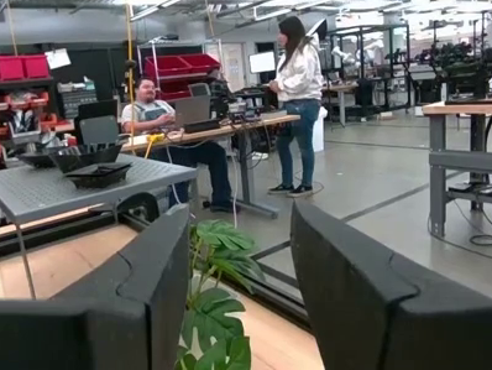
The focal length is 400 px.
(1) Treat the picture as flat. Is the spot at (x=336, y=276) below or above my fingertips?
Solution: Below
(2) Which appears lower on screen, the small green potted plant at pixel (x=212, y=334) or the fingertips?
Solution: The small green potted plant at pixel (x=212, y=334)
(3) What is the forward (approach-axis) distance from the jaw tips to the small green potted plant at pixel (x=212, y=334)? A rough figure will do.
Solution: Approx. 15 centimetres
